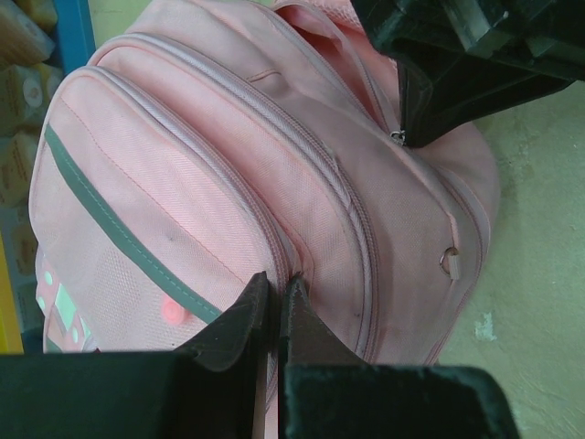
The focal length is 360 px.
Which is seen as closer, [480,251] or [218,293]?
[218,293]

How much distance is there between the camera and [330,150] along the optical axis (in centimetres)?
15.8

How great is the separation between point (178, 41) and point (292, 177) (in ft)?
0.374

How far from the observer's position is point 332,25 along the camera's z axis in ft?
0.679

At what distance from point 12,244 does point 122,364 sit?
57.6 cm

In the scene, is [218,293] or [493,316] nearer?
[218,293]

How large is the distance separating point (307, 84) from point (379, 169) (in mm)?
62

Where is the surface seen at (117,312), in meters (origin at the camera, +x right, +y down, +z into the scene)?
(-0.094, 0.047, 0.184)

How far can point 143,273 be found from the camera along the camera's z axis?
0.561ft

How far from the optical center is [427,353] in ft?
0.587

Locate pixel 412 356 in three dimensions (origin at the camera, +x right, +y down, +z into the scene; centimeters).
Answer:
(5.5, 6.5, 17.1)

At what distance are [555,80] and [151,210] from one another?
184mm

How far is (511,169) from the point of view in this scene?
0.232 m

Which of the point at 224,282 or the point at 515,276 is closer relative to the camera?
the point at 224,282

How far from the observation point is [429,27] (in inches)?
3.58

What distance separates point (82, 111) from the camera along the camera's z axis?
199 millimetres

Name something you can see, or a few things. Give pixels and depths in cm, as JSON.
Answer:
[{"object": "bag", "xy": [184, 165], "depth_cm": 15.9}]

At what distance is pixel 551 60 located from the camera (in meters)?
0.107
